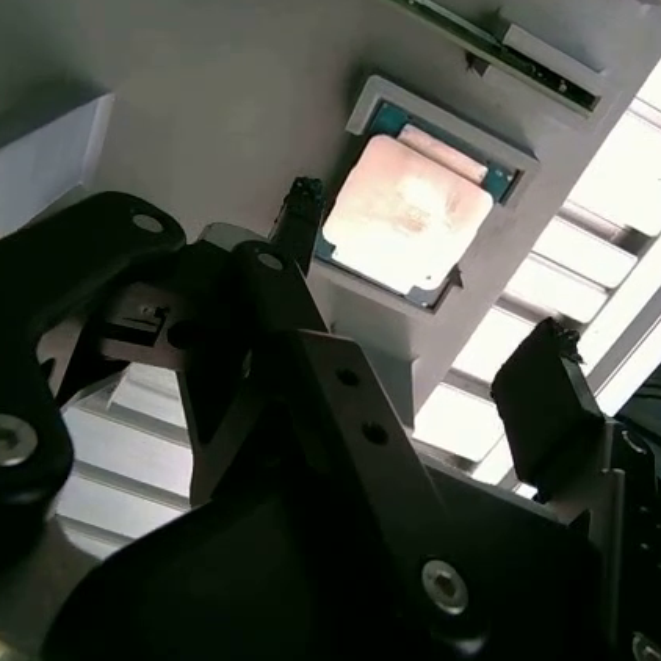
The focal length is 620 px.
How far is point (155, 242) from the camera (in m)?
0.101
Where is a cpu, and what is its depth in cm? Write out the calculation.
Pixel: (404, 213)
Opposite edges: (342, 187), (460, 254)
Size in the image = √((460 - 342)² + (254 - 187)²) = 136 px
Real size ≈ 4.3 cm
Depth = focal length · real size / size in the image = 620 · 4.3 / 136 = 19.6 cm
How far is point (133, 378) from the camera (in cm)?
25.3
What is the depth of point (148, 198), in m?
0.206
